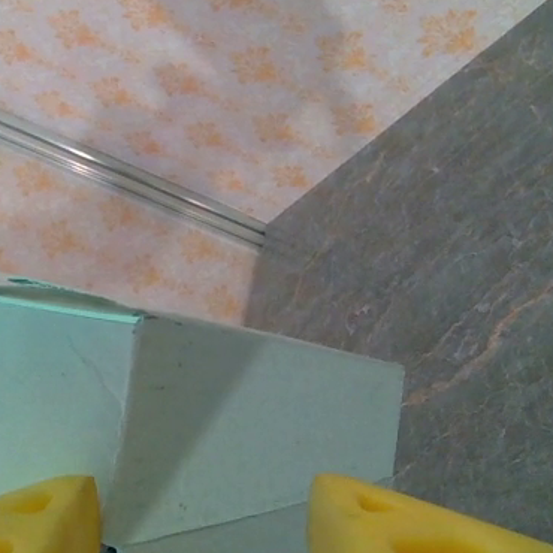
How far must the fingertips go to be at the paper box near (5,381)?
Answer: 0.039 m.
